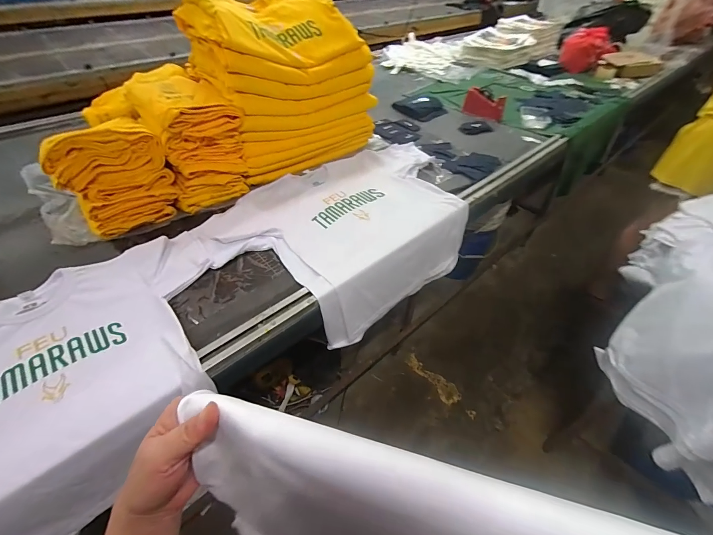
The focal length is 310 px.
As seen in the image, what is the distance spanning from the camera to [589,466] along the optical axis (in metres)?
1.19

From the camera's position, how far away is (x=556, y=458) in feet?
4.12

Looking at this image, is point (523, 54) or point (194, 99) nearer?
point (194, 99)

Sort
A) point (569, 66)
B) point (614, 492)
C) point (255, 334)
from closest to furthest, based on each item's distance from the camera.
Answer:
point (255, 334)
point (614, 492)
point (569, 66)

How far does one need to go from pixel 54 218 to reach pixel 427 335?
4.860 feet

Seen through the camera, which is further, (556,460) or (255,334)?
(556,460)

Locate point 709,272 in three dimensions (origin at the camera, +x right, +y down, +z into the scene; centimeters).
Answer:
(79.6, 1.2, 71.0)

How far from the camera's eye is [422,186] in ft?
3.57

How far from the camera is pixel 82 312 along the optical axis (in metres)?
0.72

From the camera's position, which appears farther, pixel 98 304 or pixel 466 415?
pixel 466 415

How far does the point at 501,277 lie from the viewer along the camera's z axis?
196.3 centimetres

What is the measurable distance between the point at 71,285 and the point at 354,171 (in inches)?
34.44

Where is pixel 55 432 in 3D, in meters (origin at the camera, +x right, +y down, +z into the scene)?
(-0.523, 0.286, 0.547)

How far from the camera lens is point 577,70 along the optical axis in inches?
81.62

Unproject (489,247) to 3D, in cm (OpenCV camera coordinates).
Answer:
(71.6, -10.9, 169.8)

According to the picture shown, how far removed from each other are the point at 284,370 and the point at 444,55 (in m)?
2.31

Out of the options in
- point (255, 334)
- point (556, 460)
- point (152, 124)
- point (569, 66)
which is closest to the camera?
point (255, 334)

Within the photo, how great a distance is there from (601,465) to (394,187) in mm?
1276

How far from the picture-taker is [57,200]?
991 millimetres

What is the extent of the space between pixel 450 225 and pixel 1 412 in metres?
1.10

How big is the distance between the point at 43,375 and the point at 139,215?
0.46 meters

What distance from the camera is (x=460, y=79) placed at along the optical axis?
1922 mm

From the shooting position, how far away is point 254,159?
3.429 ft
